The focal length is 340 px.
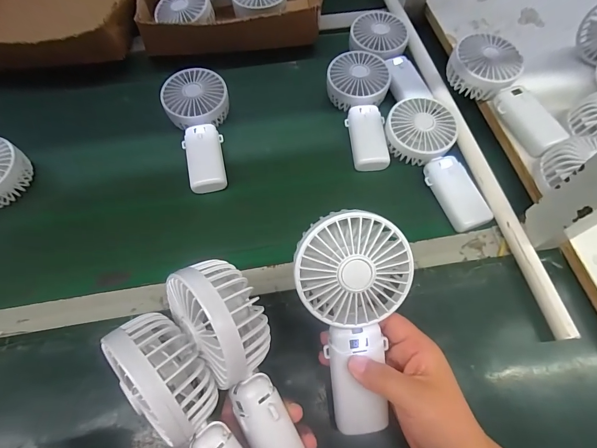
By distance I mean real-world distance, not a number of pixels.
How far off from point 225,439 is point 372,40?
0.53 meters

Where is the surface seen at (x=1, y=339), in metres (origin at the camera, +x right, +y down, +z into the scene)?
(-0.295, 0.115, 0.332)

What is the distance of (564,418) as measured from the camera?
0.31 metres

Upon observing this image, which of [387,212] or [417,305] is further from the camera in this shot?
[387,212]

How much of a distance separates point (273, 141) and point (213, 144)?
109mm

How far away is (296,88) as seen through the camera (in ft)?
1.75

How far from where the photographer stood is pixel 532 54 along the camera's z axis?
19.95 inches

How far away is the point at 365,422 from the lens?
26.9 centimetres

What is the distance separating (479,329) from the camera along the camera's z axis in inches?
13.47

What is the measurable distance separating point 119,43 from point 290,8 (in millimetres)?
284

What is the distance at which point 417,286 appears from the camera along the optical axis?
35.9 cm

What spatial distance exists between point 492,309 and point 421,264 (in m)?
0.08

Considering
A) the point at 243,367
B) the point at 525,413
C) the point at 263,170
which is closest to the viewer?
the point at 243,367

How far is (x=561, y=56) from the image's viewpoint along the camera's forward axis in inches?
19.38

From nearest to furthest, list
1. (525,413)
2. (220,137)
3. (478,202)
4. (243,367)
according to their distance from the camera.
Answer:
(243,367) → (525,413) → (478,202) → (220,137)

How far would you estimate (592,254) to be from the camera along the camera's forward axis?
1.159 ft

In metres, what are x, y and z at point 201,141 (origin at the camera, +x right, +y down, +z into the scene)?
(-0.123, -0.105, 0.426)

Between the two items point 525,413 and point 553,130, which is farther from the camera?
point 553,130

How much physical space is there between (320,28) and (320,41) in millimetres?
20

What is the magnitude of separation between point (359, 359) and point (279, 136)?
358mm

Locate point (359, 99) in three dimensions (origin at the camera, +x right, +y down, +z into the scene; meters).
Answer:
(0.082, -0.170, 0.455)

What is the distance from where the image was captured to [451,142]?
416 millimetres

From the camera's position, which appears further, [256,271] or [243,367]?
[256,271]
